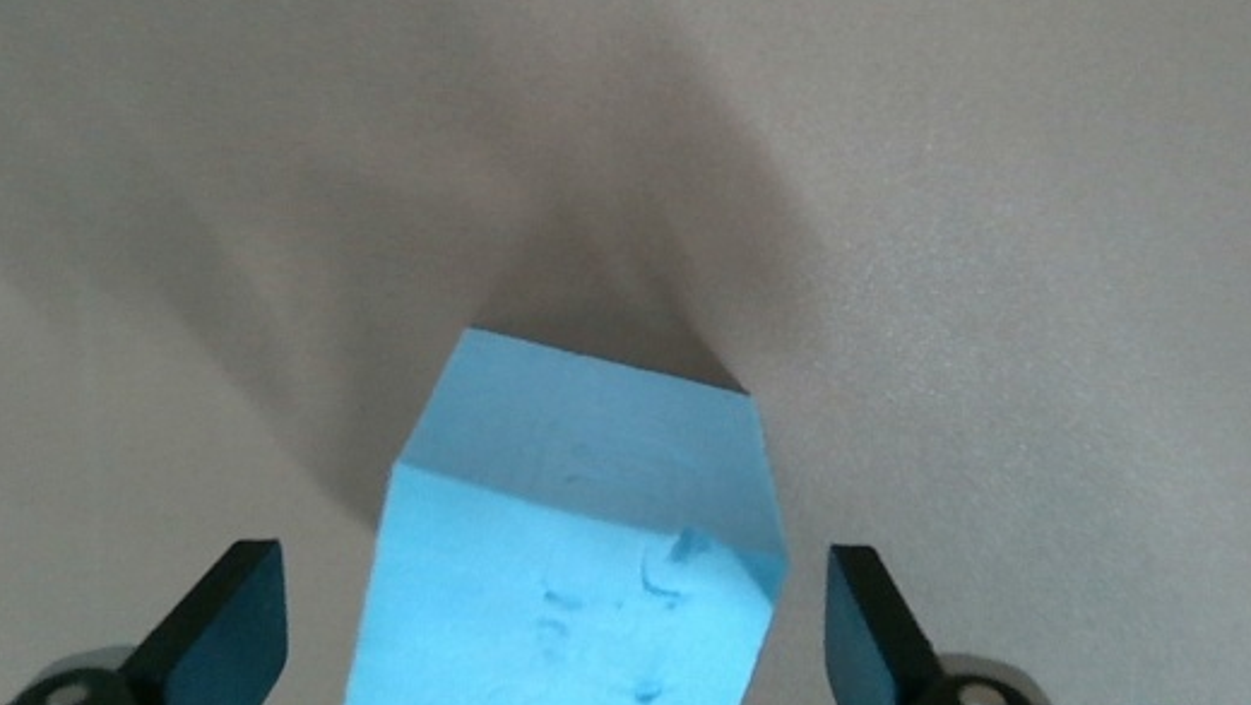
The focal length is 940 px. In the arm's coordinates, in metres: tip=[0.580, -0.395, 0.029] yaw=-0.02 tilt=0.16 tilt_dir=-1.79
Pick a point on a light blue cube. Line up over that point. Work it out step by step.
Light blue cube: at (561, 597)
Spot straight below the gripper: (555, 598)
Gap right in the image ≈ 0.004 m
Gap up in the image ≈ 0.015 m
Image right, in the arm's axes = (cos(yaw), sin(yaw)) = (cos(-0.02), sin(-0.02)) = (1.000, -0.020)
Image up, in the arm's axes = (-sin(yaw), cos(yaw)) = (0.020, 1.000)
Move = gap right * image right + gap up * image up = 0.004 * (1.000, -0.020) + 0.015 * (0.020, 1.000) = (0.004, 0.015) m
New position = tip + move = (0.580, -0.395) + (0.004, 0.015) = (0.584, -0.380) m
Length of the move = sqrt(0.004^2 + 0.015^2) = 0.016 m
Lined up already (within 0.02 m)? 0.016 < 0.02, so yes
